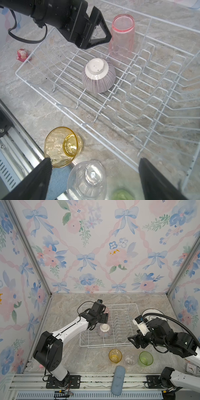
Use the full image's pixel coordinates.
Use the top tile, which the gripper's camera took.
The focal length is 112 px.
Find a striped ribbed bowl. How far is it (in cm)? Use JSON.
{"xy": [98, 78], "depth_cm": 31.7}
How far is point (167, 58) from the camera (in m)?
0.380
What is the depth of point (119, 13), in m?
0.477
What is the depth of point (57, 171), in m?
0.299
